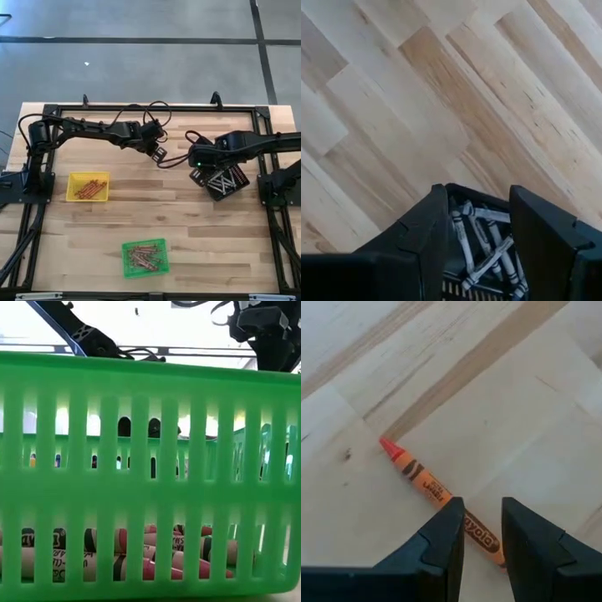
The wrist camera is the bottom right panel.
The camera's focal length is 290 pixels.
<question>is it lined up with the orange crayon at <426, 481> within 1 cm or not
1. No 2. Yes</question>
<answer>1</answer>
